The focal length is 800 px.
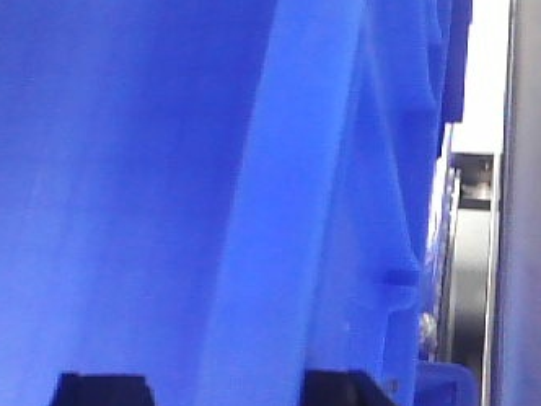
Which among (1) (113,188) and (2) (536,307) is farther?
(2) (536,307)

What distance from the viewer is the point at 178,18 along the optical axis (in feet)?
1.134

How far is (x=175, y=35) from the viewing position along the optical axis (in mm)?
343

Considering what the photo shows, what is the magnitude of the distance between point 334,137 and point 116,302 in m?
0.181

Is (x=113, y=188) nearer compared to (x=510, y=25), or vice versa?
(x=113, y=188)

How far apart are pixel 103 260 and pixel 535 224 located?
0.236m

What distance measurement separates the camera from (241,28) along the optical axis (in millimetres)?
340

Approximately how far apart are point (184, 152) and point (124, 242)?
43 millimetres

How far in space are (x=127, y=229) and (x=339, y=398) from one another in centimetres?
20.8

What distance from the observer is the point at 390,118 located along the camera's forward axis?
0.218 metres

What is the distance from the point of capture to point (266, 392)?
4.27 inches

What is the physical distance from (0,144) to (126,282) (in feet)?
0.304

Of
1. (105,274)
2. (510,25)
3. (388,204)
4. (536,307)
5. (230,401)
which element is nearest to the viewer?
(230,401)

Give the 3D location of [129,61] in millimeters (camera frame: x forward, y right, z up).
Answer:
(343, -60, 61)

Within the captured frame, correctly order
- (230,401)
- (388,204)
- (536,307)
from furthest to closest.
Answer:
(536,307) → (388,204) → (230,401)

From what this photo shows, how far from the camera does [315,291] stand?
0.120 m

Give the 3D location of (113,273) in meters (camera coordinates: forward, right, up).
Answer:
(0.300, -0.059, -0.026)

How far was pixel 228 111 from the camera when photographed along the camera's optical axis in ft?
1.057

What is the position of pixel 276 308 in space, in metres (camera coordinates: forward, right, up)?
(0.116, 0.001, -0.015)

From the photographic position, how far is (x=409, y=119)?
255 millimetres

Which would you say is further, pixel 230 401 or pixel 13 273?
pixel 13 273

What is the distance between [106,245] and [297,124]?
0.188m

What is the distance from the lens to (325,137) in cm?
13.2
